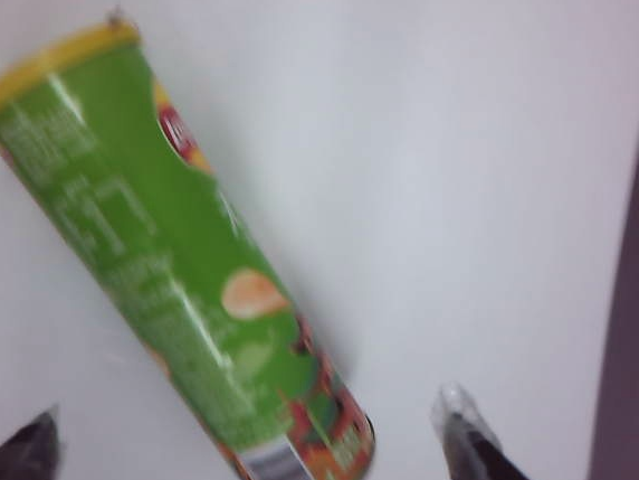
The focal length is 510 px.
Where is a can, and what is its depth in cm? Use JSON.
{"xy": [82, 119], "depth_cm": 16.6}
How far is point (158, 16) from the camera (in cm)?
23.6
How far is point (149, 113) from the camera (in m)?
0.179
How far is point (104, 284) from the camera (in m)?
0.191
